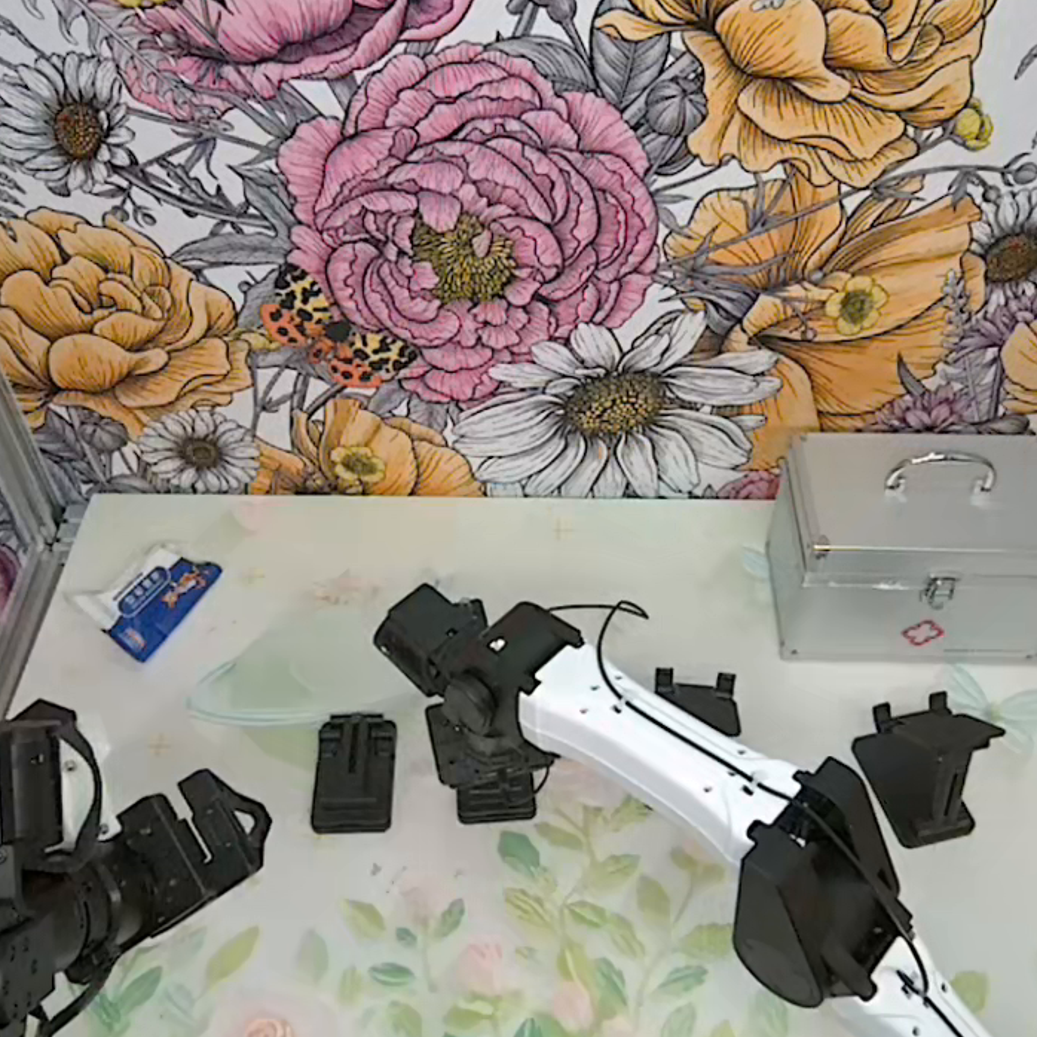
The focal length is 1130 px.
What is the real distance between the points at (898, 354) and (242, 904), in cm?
81.1
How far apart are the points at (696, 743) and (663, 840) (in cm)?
33.8
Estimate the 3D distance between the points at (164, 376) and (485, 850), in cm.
58.4
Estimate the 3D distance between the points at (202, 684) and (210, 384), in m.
0.308
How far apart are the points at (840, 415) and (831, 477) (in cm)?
17.7
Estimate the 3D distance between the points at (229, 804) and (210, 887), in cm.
6.4
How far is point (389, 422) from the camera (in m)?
1.190
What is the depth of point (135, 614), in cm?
111.3
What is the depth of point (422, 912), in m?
0.940
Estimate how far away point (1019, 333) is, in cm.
110.7
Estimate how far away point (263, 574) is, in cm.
118.5
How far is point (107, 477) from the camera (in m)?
1.254
